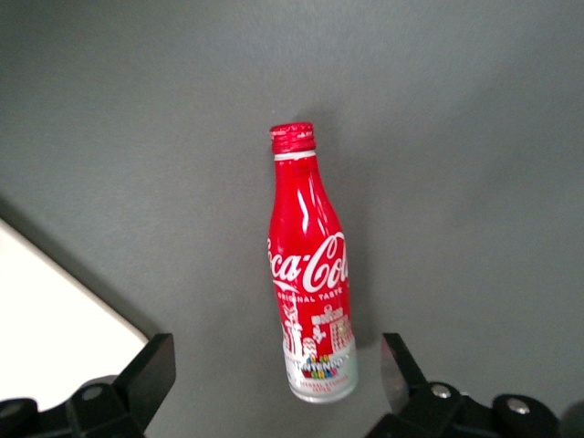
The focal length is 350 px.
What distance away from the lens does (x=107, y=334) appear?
0.277 metres

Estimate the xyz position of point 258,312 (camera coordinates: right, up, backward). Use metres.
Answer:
(-0.029, -0.073, -0.277)

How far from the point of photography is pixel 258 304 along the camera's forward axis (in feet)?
0.904

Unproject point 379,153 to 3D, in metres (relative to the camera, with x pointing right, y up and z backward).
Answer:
(0.059, 0.047, -0.251)

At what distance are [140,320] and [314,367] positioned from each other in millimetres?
150

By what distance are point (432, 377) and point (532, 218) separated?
148 millimetres

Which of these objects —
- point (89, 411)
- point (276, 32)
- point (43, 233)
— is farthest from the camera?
point (43, 233)

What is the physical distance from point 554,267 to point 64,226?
374 mm

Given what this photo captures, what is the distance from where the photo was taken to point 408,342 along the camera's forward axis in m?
0.281

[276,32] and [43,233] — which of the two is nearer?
[276,32]

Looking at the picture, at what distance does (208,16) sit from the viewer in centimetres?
23.3

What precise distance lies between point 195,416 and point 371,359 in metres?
0.157

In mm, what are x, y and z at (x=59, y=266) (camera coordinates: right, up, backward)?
(-183, -37, -269)

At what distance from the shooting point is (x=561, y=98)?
0.240m

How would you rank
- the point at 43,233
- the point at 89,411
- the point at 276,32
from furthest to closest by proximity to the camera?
1. the point at 43,233
2. the point at 276,32
3. the point at 89,411

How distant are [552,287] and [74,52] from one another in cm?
39.0

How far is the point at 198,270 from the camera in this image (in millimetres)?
271

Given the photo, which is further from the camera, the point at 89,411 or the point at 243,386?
the point at 243,386

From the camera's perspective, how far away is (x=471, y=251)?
265 mm

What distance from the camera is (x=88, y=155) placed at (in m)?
0.253

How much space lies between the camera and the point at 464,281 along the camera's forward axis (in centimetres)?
27.0

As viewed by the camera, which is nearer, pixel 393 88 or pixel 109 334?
pixel 393 88

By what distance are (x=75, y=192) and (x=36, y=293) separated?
3.40 inches
